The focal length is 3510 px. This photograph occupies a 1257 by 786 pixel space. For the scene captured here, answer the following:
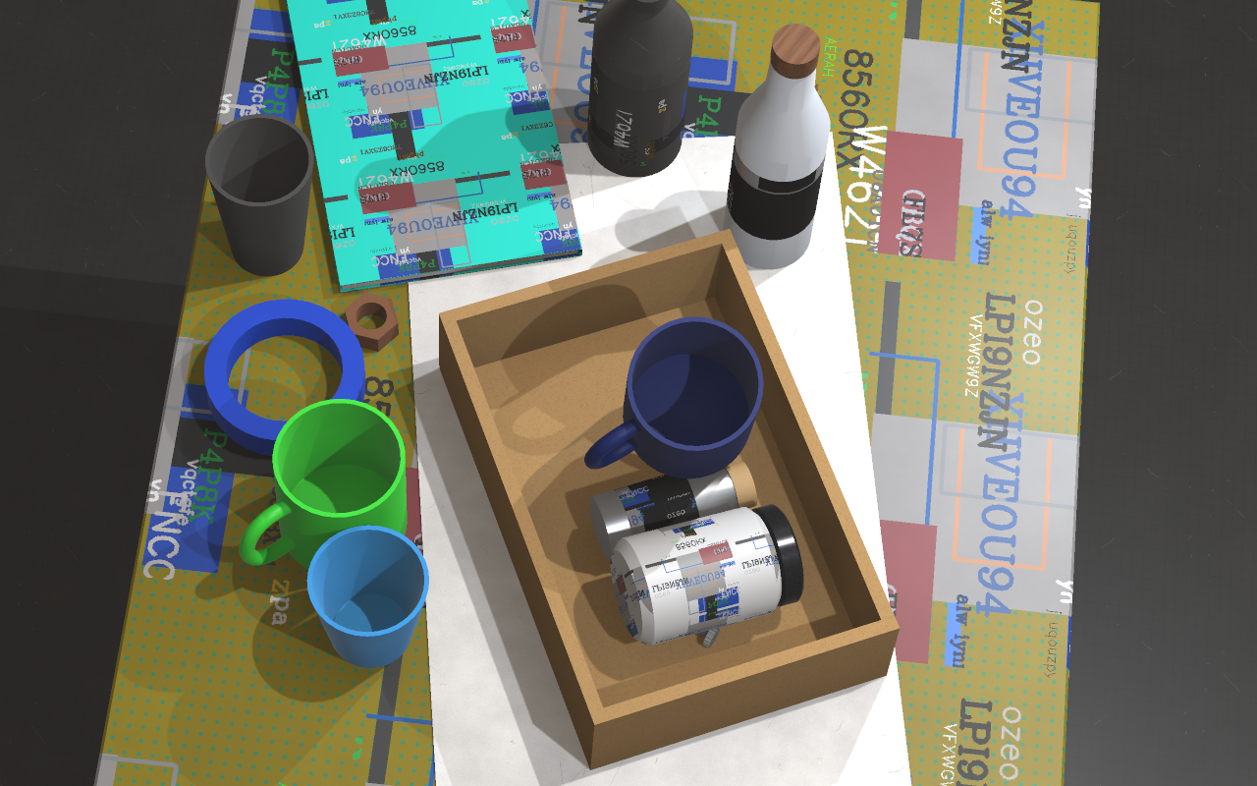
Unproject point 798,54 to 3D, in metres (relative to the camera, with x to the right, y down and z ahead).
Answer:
(0.105, -0.209, 2.170)

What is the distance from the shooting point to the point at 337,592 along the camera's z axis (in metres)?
2.218

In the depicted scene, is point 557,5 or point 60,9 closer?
point 557,5

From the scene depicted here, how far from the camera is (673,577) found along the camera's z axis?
7.110 ft

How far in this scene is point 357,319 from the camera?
7.647 feet

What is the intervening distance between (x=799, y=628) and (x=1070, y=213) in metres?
0.369

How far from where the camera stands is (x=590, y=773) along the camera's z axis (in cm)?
219.2

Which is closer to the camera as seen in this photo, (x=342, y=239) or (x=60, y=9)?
(x=342, y=239)

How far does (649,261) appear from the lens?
2.277 m

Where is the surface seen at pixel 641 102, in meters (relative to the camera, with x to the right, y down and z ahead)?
(0.009, -0.191, 2.309)

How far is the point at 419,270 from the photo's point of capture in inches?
92.17

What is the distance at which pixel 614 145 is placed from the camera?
2364mm

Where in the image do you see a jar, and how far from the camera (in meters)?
(706,573), 2.172 meters

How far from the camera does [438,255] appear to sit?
92.40 inches

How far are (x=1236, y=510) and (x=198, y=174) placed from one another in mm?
958

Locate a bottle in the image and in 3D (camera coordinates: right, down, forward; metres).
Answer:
[779,155], at (0.096, -0.151, 2.238)

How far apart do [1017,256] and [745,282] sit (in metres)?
0.217

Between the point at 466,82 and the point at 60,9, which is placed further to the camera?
the point at 60,9

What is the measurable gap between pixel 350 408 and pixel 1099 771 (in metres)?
0.937
